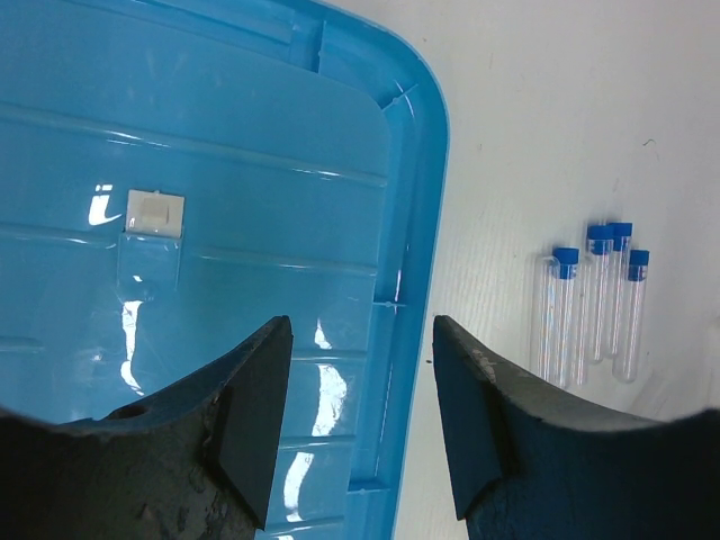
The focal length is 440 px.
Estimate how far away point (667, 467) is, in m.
0.04
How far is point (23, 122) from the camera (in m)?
0.15
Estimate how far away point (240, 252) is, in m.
0.18
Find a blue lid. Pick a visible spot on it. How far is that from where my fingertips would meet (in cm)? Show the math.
Where the fingertips would meet: pixel (359, 326), depth ≈ 14.9 cm
Blue lid: pixel (568, 255), depth ≈ 24.5 cm
Forward = object depth - fingertip depth = 24.5 - 14.9 = 9.6 cm
Right of the fingertips ≈ 11.6 cm
Down from the fingertips ≈ -2.7 cm
Straight-line distance = sqrt(forward^2 + right^2 + down^2) = sqrt(9.6^2 + 11.6^2 + (-2.7)^2) = 15.3 cm
